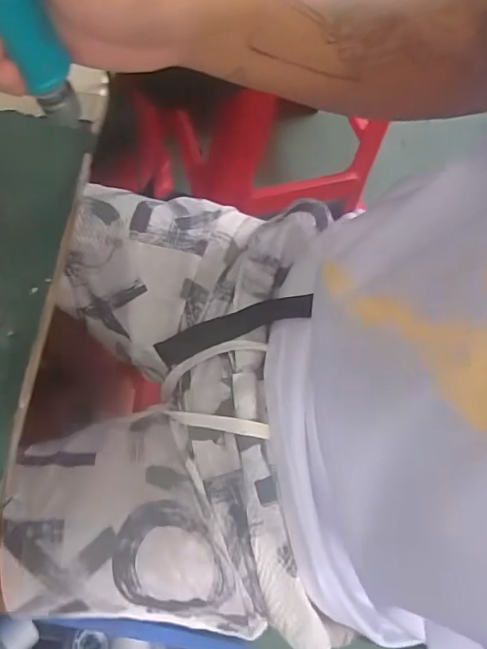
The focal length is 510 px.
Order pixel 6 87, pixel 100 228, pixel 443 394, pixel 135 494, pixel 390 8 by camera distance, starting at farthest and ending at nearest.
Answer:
pixel 100 228
pixel 135 494
pixel 390 8
pixel 443 394
pixel 6 87

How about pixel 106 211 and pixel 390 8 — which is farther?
pixel 106 211

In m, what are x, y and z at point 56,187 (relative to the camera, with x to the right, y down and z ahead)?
(-0.145, -0.106, 0.364)

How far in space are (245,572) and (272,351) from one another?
6.68 inches

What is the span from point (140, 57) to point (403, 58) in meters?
0.169

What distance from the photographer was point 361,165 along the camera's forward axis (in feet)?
3.473

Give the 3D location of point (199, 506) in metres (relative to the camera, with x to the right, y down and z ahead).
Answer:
(-0.039, 0.143, 0.410)

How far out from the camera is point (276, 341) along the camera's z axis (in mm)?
413

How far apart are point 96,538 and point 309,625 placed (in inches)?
6.60

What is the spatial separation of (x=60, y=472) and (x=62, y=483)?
10 millimetres

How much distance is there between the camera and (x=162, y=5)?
24.1 cm

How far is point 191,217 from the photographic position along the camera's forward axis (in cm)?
51.7

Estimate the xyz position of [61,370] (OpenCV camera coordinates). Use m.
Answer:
(-0.261, 0.066, 0.684)

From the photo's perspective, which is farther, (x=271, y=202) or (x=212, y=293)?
(x=271, y=202)

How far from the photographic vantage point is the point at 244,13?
0.899 ft

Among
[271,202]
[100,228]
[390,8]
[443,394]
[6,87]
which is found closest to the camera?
[6,87]

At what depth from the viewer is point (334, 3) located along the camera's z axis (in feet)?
1.021

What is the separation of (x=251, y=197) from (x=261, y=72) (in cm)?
74.3

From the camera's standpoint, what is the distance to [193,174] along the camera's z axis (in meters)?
1.000

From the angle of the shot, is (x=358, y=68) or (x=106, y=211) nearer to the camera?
(x=358, y=68)

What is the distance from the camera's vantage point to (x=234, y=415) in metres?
0.418

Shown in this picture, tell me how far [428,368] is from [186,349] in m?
0.229

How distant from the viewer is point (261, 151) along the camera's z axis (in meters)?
0.985
